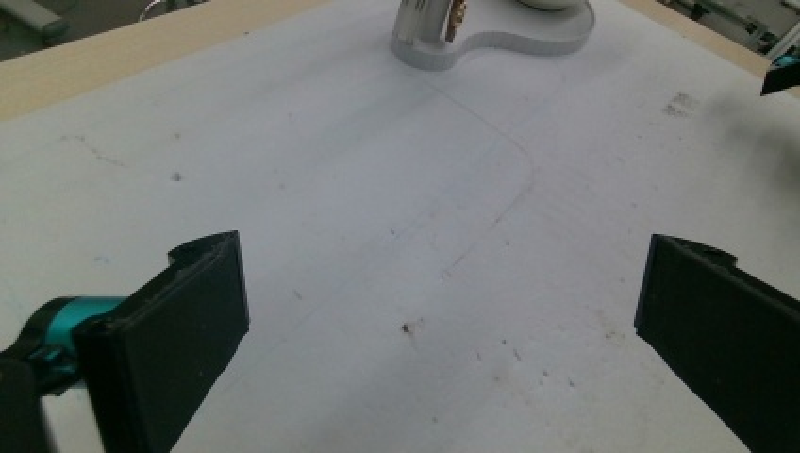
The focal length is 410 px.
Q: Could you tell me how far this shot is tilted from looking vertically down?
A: 36°
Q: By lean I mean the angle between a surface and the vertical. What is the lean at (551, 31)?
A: 87°
